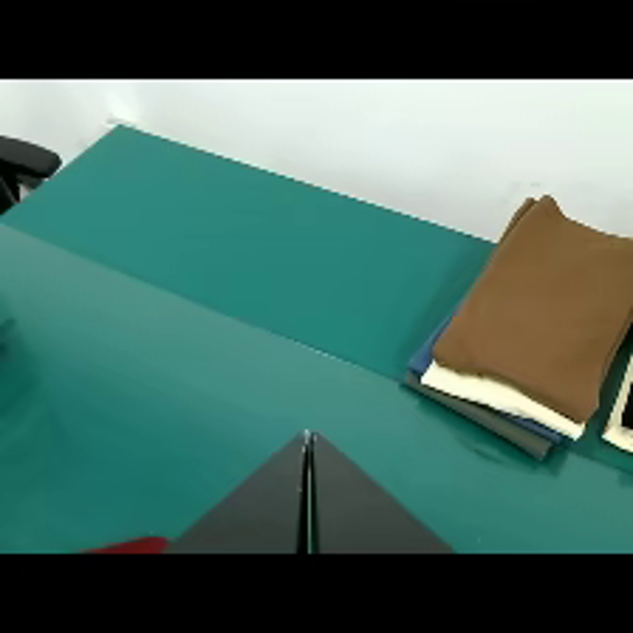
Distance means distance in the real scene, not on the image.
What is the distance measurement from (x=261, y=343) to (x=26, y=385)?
1.032ft

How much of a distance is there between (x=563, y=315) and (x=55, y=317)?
2.314 feet

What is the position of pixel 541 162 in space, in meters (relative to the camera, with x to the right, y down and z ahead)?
(0.410, -0.291, 0.999)

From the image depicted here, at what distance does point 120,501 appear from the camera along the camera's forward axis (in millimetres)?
733

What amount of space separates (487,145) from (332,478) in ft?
3.26

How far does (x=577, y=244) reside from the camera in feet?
3.16

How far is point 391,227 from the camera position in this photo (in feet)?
3.49

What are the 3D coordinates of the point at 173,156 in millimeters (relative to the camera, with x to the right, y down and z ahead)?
(-188, -364, 1209)

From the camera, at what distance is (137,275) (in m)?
0.99

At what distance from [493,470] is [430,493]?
0.271 feet

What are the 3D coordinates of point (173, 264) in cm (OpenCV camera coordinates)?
(-15.7, -13.6, 100.9)

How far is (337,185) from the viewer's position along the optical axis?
115.9cm

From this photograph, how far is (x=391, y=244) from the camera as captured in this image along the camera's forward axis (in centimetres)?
103.6

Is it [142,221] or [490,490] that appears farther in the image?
[142,221]

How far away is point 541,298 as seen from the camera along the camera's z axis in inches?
34.96

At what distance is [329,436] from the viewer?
2.590ft

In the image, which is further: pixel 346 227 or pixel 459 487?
pixel 346 227

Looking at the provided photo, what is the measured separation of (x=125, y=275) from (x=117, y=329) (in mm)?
116

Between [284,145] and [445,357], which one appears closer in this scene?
[445,357]

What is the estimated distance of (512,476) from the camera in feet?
2.46

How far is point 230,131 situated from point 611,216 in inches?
25.72
